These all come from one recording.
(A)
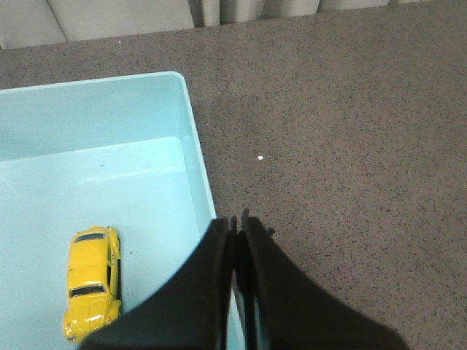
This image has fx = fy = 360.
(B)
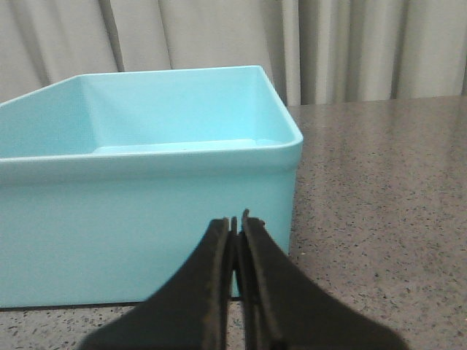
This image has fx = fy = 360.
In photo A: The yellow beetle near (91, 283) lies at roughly 314 mm from the camera.
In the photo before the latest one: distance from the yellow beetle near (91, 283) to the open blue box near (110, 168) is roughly 145 mm
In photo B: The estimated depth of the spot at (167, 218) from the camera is 193 mm.
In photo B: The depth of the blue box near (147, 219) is 194 mm.
